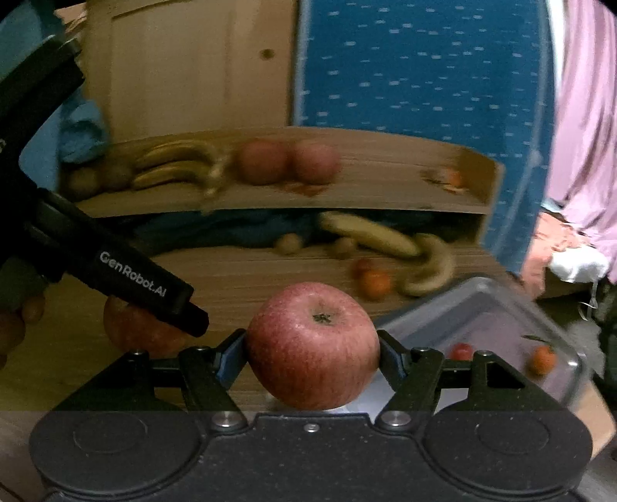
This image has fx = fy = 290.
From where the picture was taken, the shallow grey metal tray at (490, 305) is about 29 cm away.
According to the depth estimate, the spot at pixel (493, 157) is 42 cm from the camera.
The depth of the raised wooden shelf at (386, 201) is 36 cm.
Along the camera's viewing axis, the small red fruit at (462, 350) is 22 cm out.
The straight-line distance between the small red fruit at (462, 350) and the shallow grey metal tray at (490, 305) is 11 cm.
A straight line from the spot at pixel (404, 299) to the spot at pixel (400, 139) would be 26 cm long.
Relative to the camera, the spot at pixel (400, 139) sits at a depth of 41 cm.
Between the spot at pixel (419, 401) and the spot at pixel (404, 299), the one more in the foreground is the spot at pixel (419, 401).
